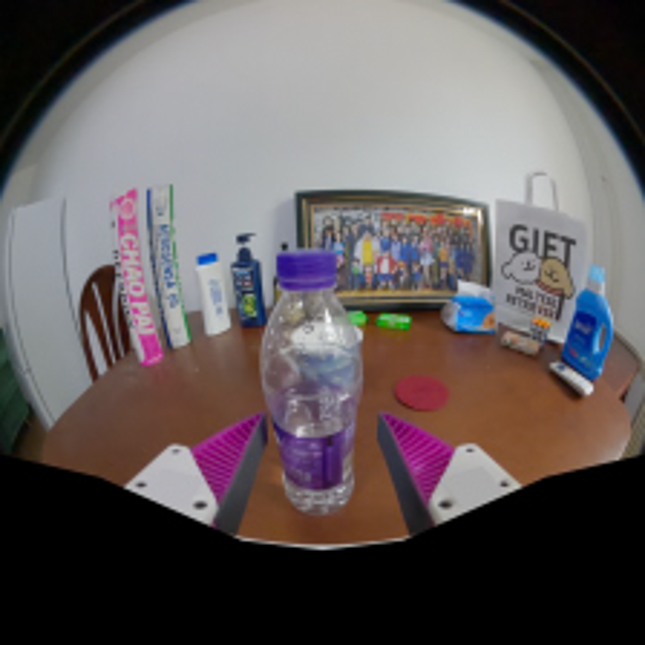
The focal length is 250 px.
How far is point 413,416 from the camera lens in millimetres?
318

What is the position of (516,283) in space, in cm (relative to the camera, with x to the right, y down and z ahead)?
(51.7, -10.0, 51.9)

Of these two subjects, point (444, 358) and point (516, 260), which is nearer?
point (444, 358)

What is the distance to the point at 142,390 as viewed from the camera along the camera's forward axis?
1.209 ft

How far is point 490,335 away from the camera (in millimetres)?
529

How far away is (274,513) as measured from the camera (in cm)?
18.9

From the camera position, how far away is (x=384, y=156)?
63.0cm

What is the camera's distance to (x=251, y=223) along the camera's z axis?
70.6 cm

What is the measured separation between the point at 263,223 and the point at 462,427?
71.7 centimetres

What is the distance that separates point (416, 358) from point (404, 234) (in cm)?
38.0

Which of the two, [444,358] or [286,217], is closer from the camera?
[444,358]

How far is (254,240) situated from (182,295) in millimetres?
325

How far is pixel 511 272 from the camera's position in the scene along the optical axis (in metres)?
0.528

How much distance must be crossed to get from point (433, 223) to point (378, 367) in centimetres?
48.6

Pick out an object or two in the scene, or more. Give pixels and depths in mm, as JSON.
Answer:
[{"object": "round wooden table", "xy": [145, 404], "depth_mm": 333}]

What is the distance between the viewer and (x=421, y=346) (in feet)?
1.647

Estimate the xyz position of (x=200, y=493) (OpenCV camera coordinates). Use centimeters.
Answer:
(-4.3, 6.0, 6.4)

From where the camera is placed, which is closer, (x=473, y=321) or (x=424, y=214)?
(x=473, y=321)
